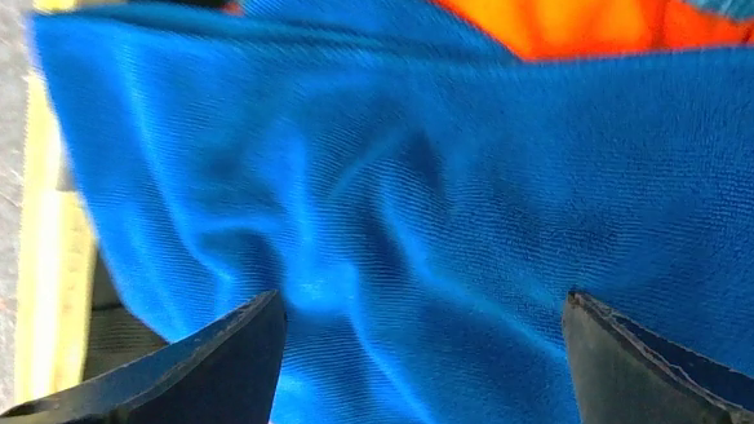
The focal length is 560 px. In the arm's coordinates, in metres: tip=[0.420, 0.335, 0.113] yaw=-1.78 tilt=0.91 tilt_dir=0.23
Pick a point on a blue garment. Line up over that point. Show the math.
Blue garment: pixel (606, 186)
Spot straight below the gripper: (455, 290)
Offset right in the picture ≈ 0.041 m
Offset up in the picture ≈ 0.031 m
Picture right, in the arm's axes = (cos(yaw), sin(yaw)) = (cos(-1.78), sin(-1.78)) = (-0.208, -0.978)
Picture up, in the arm's axes = (-sin(yaw), cos(yaw)) = (0.978, -0.208)
Move = offset right * picture right + offset up * picture up = 0.041 * (-0.208, -0.978) + 0.031 * (0.978, -0.208) = (0.022, -0.047) m
Target = tip + move = (0.420, 0.335) + (0.022, -0.047) = (0.442, 0.288) m
Length of the move = sqrt(0.022^2 + (-0.047)^2) = 0.052 m
Lined up to begin with (within 0.02 m)? 0.052 >= 0.02, so no
